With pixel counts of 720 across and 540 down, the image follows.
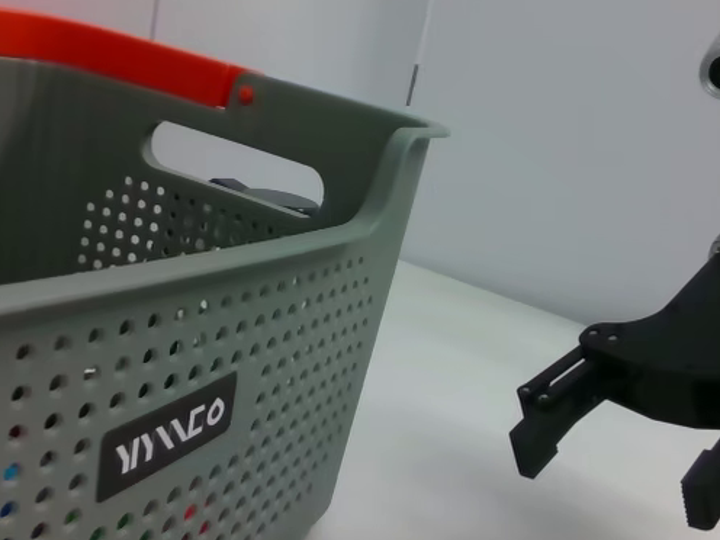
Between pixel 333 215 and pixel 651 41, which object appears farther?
pixel 651 41

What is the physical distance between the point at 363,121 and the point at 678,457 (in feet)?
1.065

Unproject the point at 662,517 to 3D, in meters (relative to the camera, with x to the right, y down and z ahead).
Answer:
(0.168, 0.138, 0.490)

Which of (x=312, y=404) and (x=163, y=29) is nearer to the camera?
(x=312, y=404)

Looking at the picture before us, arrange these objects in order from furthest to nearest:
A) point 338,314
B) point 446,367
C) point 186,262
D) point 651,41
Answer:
1. point 651,41
2. point 446,367
3. point 338,314
4. point 186,262

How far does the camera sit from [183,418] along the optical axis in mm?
261

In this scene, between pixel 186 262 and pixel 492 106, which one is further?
pixel 492 106

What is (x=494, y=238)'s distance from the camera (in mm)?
870

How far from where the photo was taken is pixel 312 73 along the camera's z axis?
0.721 meters

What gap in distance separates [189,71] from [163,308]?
252 millimetres

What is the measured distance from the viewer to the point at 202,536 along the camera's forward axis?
0.293 metres

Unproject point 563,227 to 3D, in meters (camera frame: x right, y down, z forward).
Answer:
(0.194, -0.041, 0.838)

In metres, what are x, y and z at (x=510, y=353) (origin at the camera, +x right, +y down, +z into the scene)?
(0.120, 0.067, 0.703)

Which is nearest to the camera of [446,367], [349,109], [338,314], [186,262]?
[186,262]

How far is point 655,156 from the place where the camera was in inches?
31.13

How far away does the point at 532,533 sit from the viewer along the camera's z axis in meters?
0.447

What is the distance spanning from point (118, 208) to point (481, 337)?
0.351m

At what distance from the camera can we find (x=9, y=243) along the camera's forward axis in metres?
0.484

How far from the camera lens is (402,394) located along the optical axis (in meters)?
0.582

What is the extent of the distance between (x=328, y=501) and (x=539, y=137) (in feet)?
1.714

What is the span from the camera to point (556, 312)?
0.855m

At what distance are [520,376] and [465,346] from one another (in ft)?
0.190

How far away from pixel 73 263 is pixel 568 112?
0.498 meters
